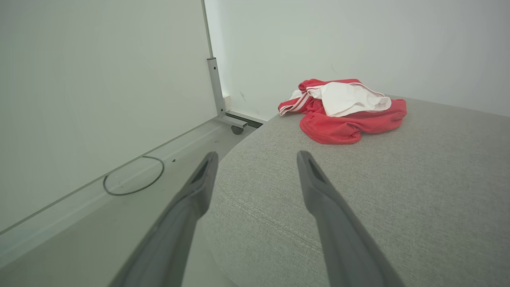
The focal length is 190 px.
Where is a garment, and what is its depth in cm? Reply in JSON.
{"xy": [348, 98], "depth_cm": 34.7}
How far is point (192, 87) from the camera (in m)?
0.846
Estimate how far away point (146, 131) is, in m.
0.747
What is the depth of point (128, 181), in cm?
76.6
